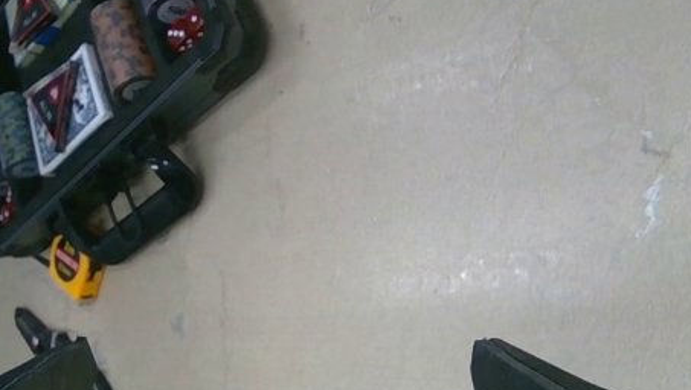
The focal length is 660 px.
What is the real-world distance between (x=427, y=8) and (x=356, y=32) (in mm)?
50

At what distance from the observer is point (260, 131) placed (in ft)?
1.493

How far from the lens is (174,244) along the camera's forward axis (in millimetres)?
500

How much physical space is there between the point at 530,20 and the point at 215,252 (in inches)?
10.33

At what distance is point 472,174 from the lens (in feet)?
1.198

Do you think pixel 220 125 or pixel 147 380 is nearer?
pixel 220 125

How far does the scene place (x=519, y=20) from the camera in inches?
13.95

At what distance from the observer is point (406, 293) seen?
38.4 centimetres

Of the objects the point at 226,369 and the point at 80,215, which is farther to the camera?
the point at 80,215

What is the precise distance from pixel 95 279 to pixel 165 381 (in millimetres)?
113

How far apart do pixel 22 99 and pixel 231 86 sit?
0.214 metres

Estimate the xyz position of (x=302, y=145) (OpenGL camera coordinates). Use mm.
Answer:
(-29, 32, -433)

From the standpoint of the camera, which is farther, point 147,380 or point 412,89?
point 147,380

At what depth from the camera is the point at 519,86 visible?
353 mm

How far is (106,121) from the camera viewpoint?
18.44 inches

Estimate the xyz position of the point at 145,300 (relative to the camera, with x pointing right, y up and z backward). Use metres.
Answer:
(-0.160, -0.084, -0.517)

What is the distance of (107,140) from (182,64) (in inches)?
3.53

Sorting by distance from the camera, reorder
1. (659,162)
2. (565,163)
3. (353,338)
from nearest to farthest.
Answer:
(659,162)
(565,163)
(353,338)

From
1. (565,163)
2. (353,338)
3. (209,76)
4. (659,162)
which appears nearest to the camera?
(659,162)

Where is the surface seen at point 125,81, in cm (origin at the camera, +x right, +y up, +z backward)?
(-14.9, 7.7, -43.6)

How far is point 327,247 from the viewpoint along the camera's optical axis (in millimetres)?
418

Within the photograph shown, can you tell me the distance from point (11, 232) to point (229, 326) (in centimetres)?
22.6

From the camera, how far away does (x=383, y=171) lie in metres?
0.397
